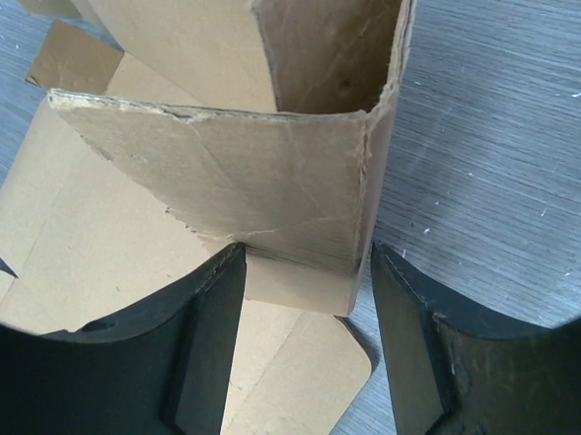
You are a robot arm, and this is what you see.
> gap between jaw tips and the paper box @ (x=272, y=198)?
The paper box @ (x=272, y=198) is 0.043 m away.
